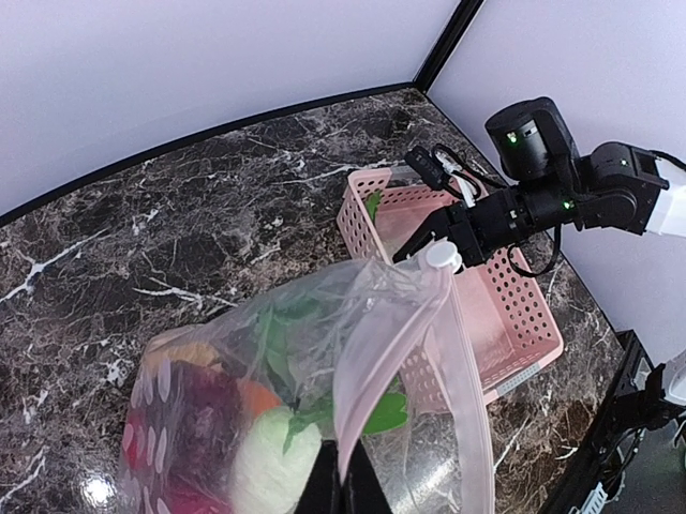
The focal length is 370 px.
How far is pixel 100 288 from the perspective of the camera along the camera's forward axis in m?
0.350

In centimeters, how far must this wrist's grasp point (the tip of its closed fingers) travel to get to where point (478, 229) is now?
30.1

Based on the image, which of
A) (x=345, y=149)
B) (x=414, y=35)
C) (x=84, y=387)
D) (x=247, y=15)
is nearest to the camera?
(x=84, y=387)

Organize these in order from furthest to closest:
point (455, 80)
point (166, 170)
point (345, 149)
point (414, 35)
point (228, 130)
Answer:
1. point (455, 80)
2. point (414, 35)
3. point (345, 149)
4. point (228, 130)
5. point (166, 170)

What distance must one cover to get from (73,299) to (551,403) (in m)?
0.645

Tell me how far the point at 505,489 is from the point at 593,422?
226 millimetres

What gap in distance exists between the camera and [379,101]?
64.8 centimetres

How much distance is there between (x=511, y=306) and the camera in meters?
0.469

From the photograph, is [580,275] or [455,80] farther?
[455,80]

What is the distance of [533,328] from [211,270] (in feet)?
1.366

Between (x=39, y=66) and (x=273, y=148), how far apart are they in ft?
1.111

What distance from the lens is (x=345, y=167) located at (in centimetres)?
53.7

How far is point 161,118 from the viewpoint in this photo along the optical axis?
437 mm

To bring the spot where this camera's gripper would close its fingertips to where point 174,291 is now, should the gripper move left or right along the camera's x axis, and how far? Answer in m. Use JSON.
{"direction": "left", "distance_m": 0.178}

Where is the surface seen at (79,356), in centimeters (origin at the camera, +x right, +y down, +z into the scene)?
(-26.5, 10.1, 31.1)

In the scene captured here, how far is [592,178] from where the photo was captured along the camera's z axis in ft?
0.869

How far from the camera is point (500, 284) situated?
483 millimetres

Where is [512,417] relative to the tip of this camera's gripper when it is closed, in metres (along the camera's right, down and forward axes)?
(0.239, 0.159, 0.331)

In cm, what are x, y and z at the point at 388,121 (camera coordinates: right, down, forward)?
(9.8, -24.6, 62.4)

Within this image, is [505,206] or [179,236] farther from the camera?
[179,236]

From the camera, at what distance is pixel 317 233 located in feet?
1.531

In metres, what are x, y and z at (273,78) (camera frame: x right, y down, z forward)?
(-0.092, -0.276, 0.514)

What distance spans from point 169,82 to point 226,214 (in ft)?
0.626

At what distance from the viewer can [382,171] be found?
437mm

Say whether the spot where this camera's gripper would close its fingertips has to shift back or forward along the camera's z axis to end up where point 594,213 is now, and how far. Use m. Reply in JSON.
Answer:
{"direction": "forward", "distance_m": 0.171}

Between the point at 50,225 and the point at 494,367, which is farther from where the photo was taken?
the point at 494,367

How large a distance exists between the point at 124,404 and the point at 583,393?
0.644 m
